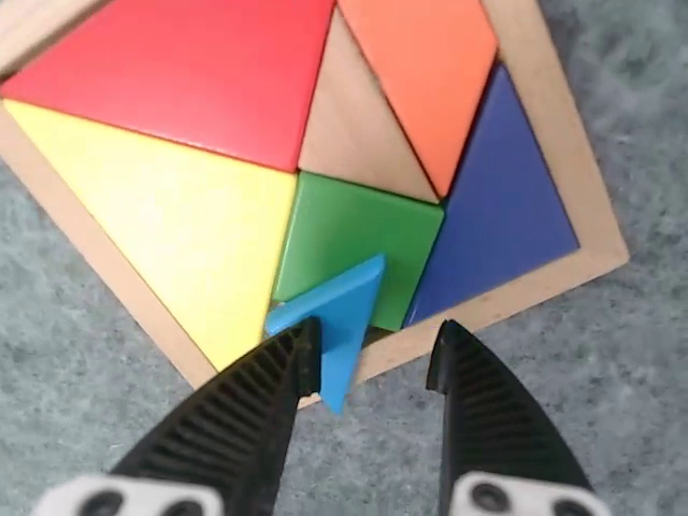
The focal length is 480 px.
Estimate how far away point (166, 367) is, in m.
0.143
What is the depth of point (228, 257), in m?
0.126
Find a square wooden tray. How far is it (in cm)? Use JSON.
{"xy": [602, 252], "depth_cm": 12.1}
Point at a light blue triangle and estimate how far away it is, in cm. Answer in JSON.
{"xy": [338, 321], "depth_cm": 12.4}
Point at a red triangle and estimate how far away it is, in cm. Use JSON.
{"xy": [194, 63], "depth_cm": 10.5}
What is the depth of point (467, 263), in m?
0.123
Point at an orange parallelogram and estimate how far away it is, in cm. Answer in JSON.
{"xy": [429, 63], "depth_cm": 10.4}
